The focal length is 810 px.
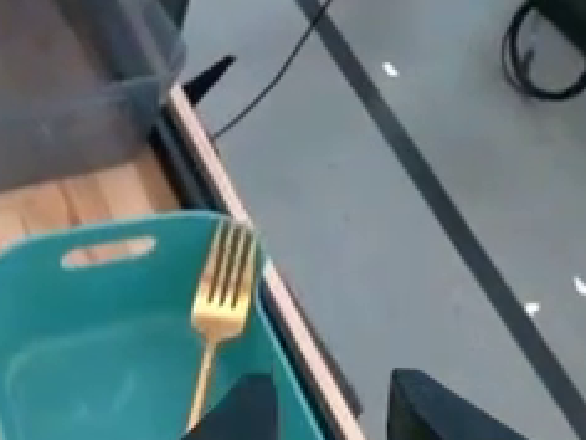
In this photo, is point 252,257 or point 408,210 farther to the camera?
point 408,210

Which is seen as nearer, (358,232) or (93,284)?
(93,284)

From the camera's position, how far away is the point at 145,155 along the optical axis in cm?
50.9

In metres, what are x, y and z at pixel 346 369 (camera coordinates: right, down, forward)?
(0.095, 0.271, 1.450)

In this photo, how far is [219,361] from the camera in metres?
0.428

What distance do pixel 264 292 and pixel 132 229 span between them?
111mm

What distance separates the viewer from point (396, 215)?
173.4 cm

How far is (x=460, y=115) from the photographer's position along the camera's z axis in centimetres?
202.5

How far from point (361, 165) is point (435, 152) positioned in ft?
0.717

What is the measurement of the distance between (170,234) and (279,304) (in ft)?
0.318

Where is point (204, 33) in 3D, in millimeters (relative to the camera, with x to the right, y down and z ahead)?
(-208, -432, 1897)

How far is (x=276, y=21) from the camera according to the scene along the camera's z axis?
2.022 meters

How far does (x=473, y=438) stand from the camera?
0.084m

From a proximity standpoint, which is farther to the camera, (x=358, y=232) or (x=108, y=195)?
(x=358, y=232)

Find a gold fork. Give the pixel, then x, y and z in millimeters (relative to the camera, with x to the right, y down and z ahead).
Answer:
[219, 289], at (-36, 35, 393)

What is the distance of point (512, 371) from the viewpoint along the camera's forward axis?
158.1 centimetres

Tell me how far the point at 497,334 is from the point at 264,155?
606 millimetres

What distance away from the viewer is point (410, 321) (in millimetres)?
1572
